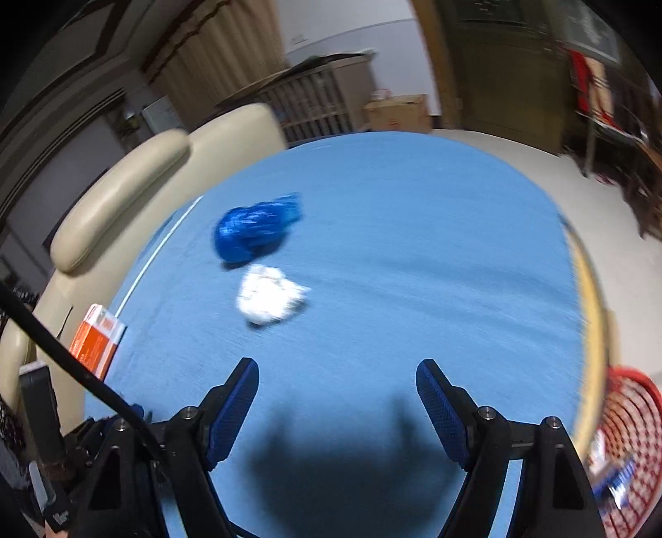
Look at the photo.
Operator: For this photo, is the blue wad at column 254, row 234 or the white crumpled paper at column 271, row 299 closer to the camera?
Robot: The white crumpled paper
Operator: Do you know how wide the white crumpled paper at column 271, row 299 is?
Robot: About 2.2 in
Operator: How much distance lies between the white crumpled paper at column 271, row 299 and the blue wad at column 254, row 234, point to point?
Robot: About 4.1 in
